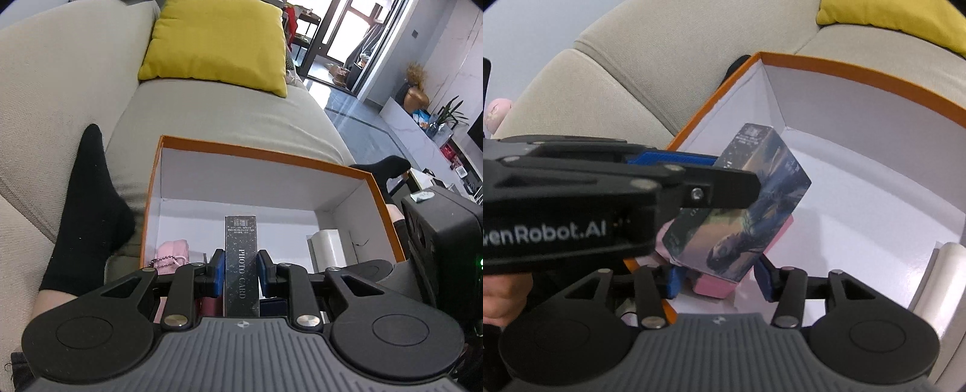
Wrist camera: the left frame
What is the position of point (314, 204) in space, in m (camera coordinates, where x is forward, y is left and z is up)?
(0.364, -0.119, -0.003)

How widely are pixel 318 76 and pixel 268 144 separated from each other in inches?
99.85

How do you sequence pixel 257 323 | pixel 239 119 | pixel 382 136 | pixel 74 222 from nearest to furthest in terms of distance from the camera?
1. pixel 257 323
2. pixel 74 222
3. pixel 239 119
4. pixel 382 136

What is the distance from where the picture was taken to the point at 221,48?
549mm

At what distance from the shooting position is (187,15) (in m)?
0.529

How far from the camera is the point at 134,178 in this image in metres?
0.334

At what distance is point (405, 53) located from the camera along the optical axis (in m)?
1.679

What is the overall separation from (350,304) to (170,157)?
0.752 ft

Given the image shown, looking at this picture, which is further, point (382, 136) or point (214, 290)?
point (382, 136)

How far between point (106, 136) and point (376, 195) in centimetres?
48.8

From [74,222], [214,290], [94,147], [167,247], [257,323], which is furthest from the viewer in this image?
[94,147]

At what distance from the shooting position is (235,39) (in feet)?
1.839

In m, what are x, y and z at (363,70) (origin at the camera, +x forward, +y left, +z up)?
(2.202, -1.537, 1.674)

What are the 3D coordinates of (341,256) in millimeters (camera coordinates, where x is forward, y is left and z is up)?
(304, -145, -81)

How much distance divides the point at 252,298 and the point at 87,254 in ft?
0.677

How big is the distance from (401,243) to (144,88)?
2.338 feet

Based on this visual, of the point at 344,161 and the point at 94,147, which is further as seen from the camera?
the point at 344,161

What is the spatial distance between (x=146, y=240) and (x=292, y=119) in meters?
0.523

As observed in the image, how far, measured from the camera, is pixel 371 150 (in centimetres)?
164.7

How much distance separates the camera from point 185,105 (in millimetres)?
490

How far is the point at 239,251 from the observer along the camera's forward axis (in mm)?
142

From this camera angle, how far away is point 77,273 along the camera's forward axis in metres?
0.190

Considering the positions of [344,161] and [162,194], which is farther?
[344,161]
